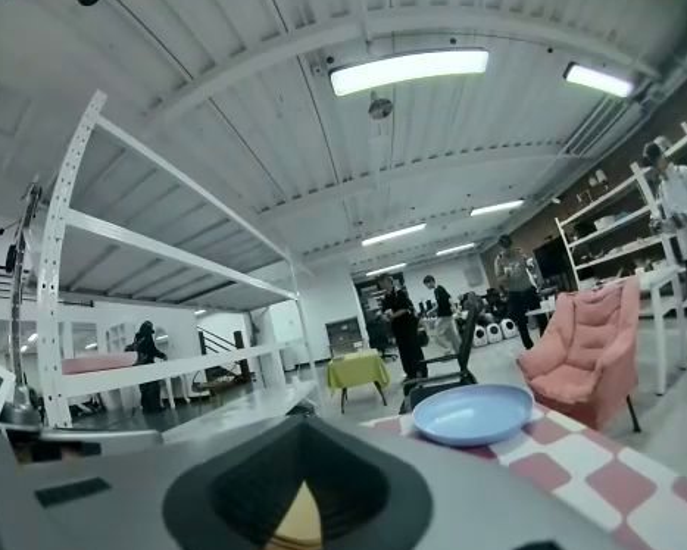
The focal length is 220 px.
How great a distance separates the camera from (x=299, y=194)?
3.016 metres

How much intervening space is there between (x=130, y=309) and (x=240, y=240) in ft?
12.948

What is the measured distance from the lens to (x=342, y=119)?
204.8 centimetres

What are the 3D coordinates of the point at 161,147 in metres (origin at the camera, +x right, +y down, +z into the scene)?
(-1.423, -1.119, 1.372)

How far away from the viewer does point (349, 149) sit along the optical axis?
2.470 meters

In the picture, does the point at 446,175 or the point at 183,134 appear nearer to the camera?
the point at 183,134

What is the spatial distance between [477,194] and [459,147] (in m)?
1.708

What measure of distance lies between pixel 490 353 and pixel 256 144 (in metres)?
4.487

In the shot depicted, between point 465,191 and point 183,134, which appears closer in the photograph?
point 183,134

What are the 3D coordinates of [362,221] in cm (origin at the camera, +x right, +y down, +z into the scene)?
(36.7, -101.7, 425.6)

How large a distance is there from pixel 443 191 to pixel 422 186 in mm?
577

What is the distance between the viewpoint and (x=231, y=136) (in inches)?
70.46

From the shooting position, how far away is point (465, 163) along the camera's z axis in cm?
291.0

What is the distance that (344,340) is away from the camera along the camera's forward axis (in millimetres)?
4857

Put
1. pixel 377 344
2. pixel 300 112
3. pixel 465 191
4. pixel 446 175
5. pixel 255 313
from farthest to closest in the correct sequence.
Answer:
pixel 377 344 → pixel 465 191 → pixel 446 175 → pixel 255 313 → pixel 300 112

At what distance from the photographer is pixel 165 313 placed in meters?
3.255

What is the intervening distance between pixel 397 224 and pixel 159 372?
189.06 inches

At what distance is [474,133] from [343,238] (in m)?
3.014

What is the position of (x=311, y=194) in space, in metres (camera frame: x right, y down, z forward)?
(-0.427, -1.120, 3.037)

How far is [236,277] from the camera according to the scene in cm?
110.1

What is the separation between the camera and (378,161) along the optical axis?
275.8 cm

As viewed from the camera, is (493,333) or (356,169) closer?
(356,169)

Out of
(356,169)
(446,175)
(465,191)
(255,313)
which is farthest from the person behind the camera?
(465,191)
